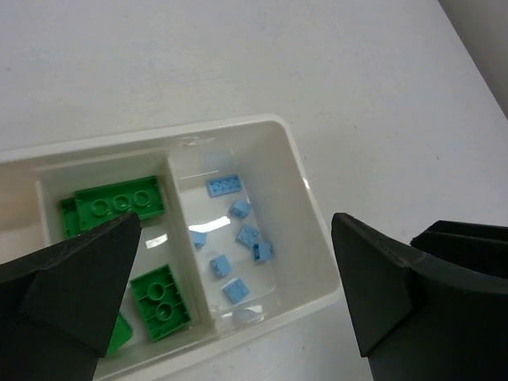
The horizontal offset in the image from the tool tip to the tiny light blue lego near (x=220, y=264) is 23 mm left.
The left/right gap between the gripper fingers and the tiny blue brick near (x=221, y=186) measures 23 mm left.
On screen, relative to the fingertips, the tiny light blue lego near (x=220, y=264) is lower.
